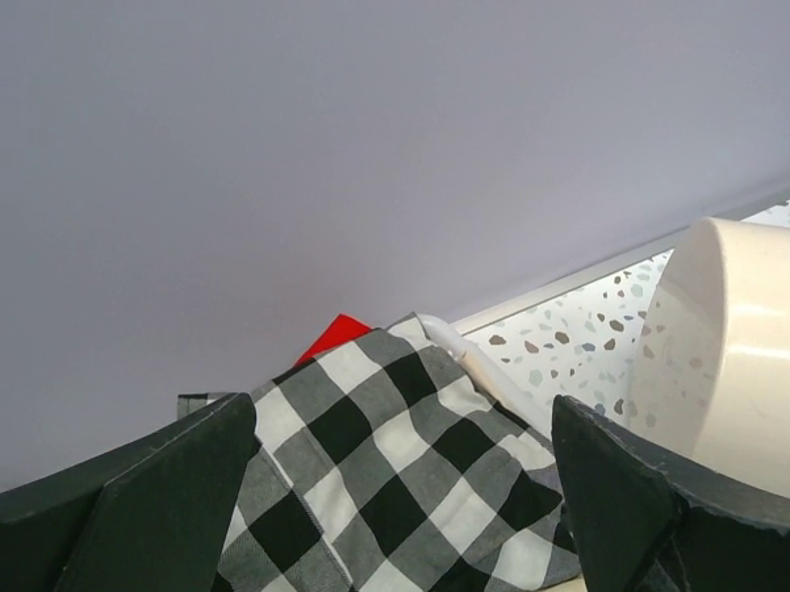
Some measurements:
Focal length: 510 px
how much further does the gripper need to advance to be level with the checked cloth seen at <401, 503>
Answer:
Something like 70 mm.
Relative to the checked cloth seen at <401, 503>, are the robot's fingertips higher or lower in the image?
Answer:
In the image, the robot's fingertips appear higher than the checked cloth seen at <401, 503>.
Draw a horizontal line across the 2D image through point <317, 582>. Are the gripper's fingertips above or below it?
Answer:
The gripper's fingertips appear above point <317, 582> in the 2D image.
